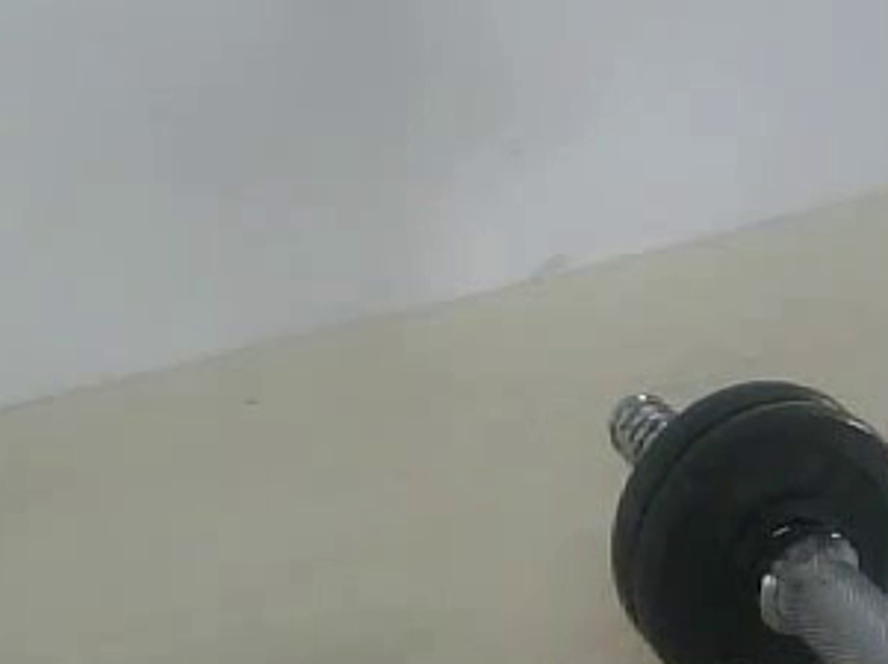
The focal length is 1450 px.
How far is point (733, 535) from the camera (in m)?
0.408
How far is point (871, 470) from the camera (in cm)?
42.4
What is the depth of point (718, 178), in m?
0.760
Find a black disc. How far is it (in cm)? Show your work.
Position in the image: (765, 461)
Edge pixels: (658, 654), (859, 422)
Size in the image = sqrt((859 - 658)^2 + (654 - 422)^2) = 307 px
Real size: about 8.8 cm
Depth = focal length * real size / size in the image = 1450 * 8.8 / 307 = 41.6 cm
